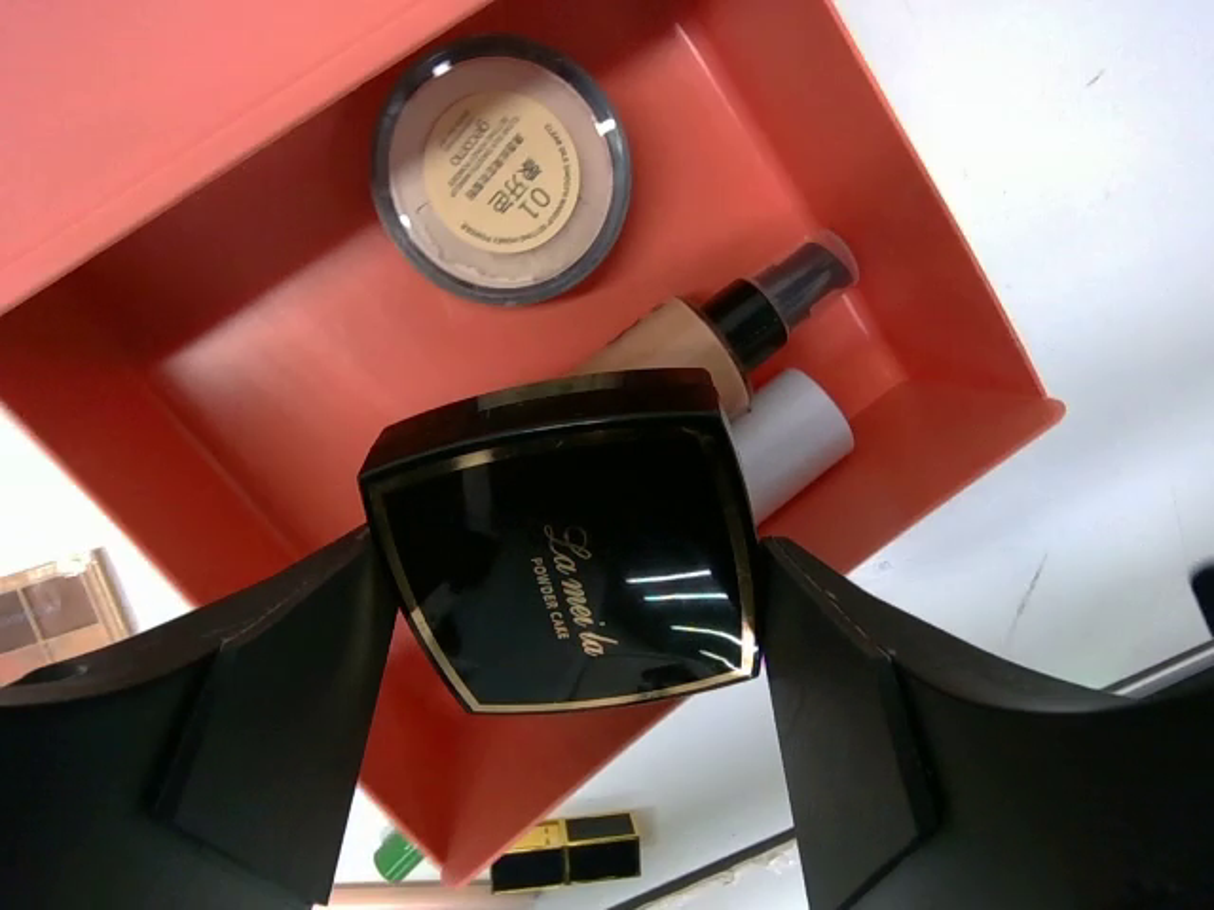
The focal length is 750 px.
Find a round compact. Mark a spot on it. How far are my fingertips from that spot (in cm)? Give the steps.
Where the fingertips would meet: at (576, 545), depth ~ 14.9 cm
Round compact: at (499, 167), depth ~ 17.8 cm
Ahead = object depth - fingertip depth = 17.8 - 14.9 = 2.9 cm
Right of the fingertips ~ -2.0 cm
Down from the fingertips ~ -8.7 cm
Distance = sqrt(ahead**2 + right**2 + down**2) = sqrt(2.9**2 + (-2.0)**2 + (-8.7)**2) = 9.4 cm
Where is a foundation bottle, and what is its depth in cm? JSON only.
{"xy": [731, 325], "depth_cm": 19.4}
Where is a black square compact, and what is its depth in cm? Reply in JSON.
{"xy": [558, 541], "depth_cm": 12.7}
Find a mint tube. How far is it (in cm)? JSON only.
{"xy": [786, 435], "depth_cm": 19.9}
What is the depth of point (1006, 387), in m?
0.19
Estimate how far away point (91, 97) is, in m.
0.12
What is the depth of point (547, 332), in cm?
20.9
